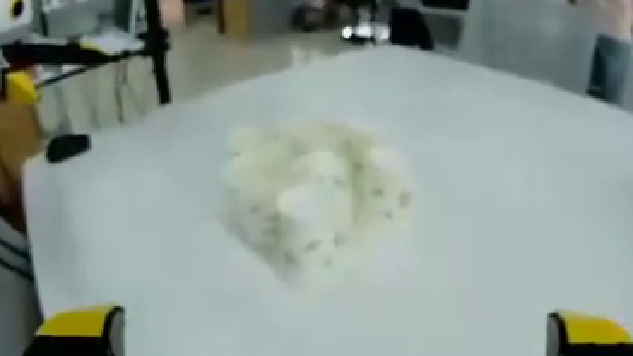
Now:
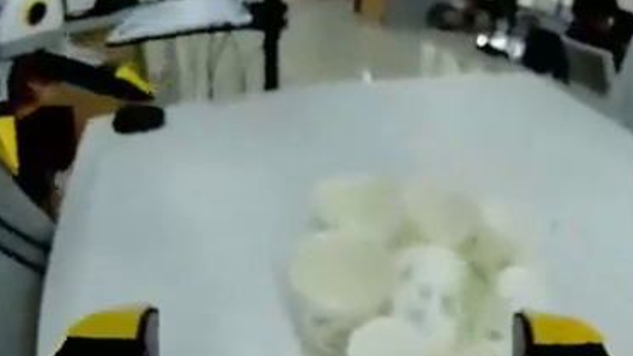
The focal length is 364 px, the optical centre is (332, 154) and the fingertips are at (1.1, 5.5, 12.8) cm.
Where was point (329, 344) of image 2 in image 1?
[266, 231]
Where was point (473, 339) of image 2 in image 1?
[365, 200]
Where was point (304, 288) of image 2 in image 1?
[236, 189]
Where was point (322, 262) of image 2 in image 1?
[246, 173]
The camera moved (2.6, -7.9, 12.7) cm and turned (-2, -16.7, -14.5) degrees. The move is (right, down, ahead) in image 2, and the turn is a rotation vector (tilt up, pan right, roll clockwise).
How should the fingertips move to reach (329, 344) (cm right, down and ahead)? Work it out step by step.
Match in image 1: (266, 231)
Lens distortion: too large to triangulate
Depth ≈ 24.6 cm
Right of the camera ≈ -0.2 cm
Down from the camera ≈ 14.2 cm
From the fingertips = (right, down, depth) − fingertips = (-0.2, 14.2, 24.6) − (1.1, 5.5, 12.8) = (-1.3, 8.7, 11.8) cm
Is that point where the fingertips would close? no
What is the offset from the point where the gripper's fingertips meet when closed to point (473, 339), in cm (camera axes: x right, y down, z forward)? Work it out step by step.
Match in image 1: (365, 200)
Lens distortion: too large to triangulate
Depth ≈ 23.9 cm
Right of the camera ≈ 10.8 cm
Down from the camera ≈ 14.2 cm
From the fingertips = (right, down, depth) − fingertips = (10.8, 14.2, 23.9) − (1.1, 5.5, 12.8) = (9.7, 8.7, 11.1) cm
Is that point where the fingertips would close? no
